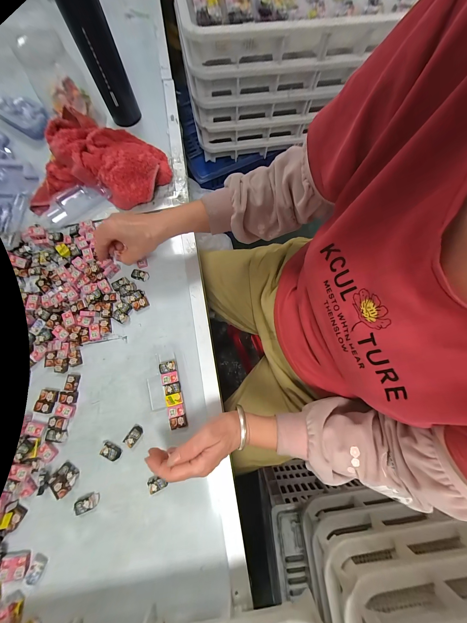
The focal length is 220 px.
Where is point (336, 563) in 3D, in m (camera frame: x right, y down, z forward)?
(0.153, 0.376, 0.332)

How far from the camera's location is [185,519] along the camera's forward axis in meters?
0.314

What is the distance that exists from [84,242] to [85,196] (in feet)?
0.371

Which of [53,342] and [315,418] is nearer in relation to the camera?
[315,418]

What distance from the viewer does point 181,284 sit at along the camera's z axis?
0.413 meters

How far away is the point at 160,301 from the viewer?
399 millimetres

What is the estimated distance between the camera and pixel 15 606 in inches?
11.22

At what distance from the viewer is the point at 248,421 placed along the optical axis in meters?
0.312

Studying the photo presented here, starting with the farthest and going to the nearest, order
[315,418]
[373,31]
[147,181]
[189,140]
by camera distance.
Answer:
[189,140]
[373,31]
[147,181]
[315,418]

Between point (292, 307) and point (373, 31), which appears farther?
point (373, 31)

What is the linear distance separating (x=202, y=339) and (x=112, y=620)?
1.246ft

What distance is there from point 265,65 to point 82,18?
14.81 inches

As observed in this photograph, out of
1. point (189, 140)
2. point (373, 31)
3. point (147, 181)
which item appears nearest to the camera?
point (147, 181)

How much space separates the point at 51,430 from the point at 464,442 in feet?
1.621

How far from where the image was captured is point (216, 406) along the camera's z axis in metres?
0.348

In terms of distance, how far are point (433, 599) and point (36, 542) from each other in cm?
51.4

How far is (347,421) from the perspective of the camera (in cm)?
28.9

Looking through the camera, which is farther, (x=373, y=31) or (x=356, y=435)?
(x=373, y=31)

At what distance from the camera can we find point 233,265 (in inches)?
19.64

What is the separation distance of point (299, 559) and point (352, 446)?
43.7 cm

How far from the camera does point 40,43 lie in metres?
0.431

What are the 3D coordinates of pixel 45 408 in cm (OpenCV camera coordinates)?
(-29.4, 15.2, 34.8)

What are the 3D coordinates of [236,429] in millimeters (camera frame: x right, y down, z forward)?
(4, 156, 294)
